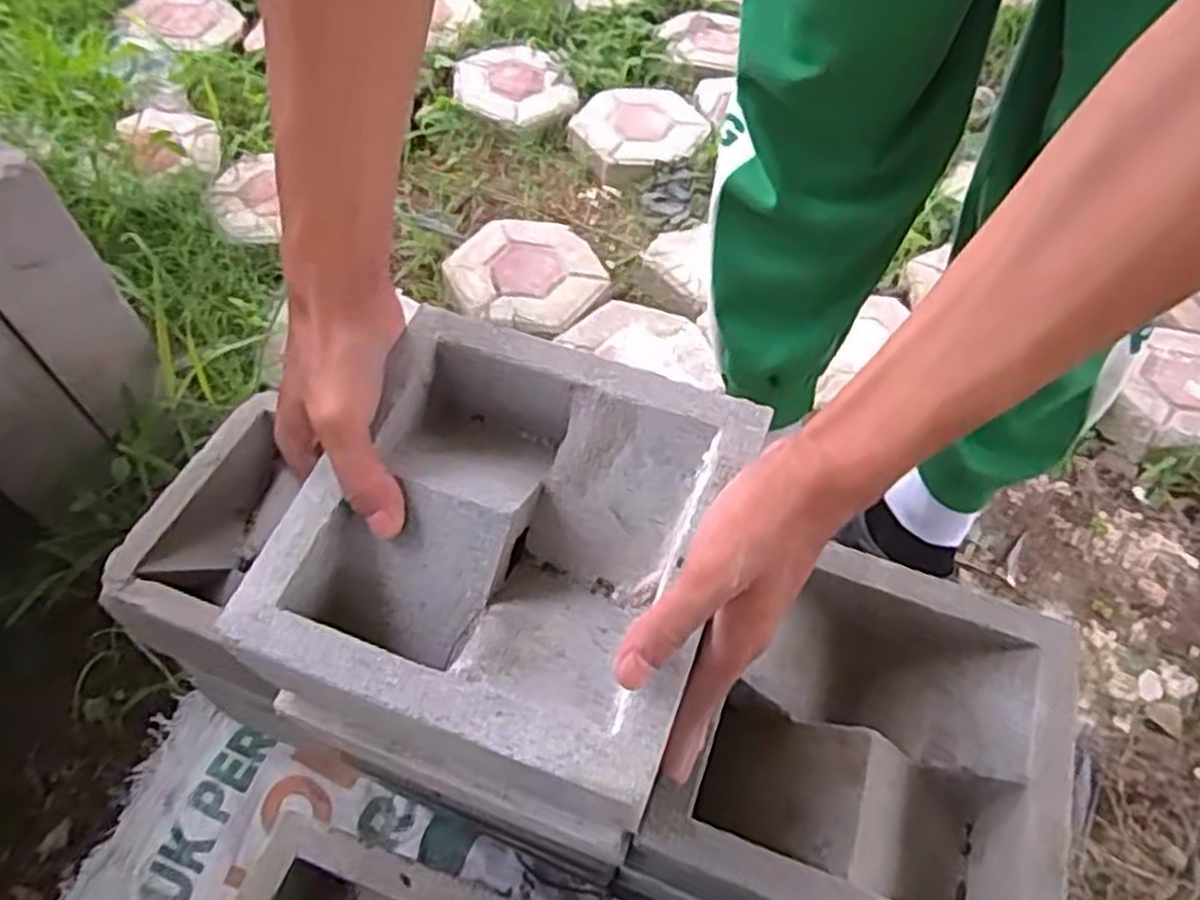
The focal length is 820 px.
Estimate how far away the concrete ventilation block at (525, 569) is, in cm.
40.2
